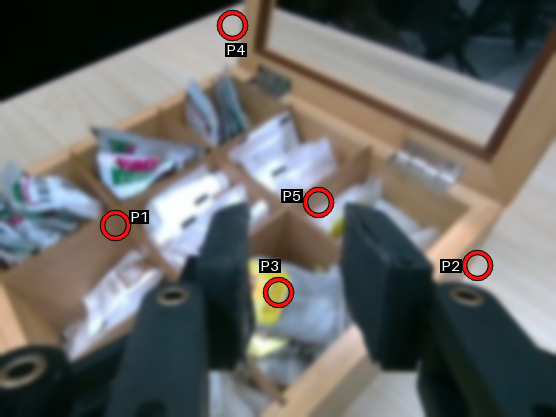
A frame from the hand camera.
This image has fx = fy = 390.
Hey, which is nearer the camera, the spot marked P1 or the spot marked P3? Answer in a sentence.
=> The spot marked P3 is nearer the lens.
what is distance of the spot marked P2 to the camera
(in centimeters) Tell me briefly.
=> Somewhere near 26.7cm.
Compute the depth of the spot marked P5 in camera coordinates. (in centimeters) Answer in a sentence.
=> The depth is 22.4cm.
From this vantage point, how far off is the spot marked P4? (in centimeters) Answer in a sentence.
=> It's about 55.2cm away.
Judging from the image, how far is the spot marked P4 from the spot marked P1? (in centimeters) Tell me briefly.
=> 43.3cm
